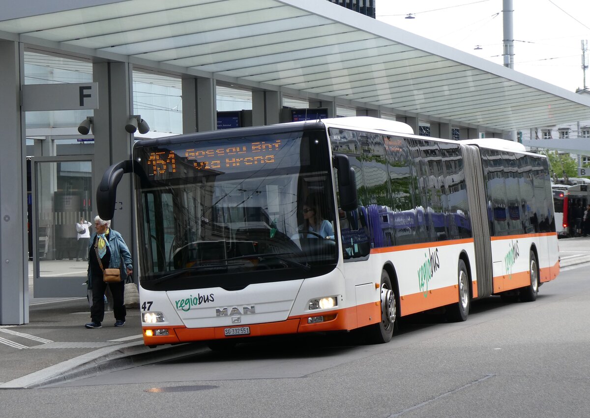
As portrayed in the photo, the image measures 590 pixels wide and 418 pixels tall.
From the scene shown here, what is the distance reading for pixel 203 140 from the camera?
36.9 ft

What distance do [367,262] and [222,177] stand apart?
6.59 ft

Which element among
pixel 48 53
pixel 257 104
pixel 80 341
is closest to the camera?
pixel 80 341

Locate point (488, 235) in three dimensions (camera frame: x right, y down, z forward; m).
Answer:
(3.37, 0.47, 16.75)

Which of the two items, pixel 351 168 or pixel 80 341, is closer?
pixel 351 168

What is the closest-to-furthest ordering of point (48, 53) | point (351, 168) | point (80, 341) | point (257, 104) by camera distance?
1. point (351, 168)
2. point (80, 341)
3. point (48, 53)
4. point (257, 104)

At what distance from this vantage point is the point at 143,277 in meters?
11.2

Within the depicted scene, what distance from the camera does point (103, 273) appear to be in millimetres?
14344

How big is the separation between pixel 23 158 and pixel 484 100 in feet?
51.3

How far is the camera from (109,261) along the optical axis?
563 inches

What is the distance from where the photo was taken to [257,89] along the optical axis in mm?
21453

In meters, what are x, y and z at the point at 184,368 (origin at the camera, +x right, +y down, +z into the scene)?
(-1.25, 1.80, 10.84)

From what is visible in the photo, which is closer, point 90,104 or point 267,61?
point 90,104

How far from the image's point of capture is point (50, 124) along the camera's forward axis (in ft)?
63.1

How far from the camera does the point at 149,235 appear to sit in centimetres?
1127

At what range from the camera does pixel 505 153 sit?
60.1 ft

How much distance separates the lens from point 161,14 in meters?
14.6

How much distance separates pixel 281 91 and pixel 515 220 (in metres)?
6.47

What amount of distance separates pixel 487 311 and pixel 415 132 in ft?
37.8

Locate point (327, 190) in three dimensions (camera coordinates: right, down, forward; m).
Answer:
(0.37, -0.21, 10.82)

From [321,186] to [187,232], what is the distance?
1634 millimetres

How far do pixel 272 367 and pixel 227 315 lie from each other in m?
0.88

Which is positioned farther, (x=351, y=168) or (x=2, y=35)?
(x=2, y=35)
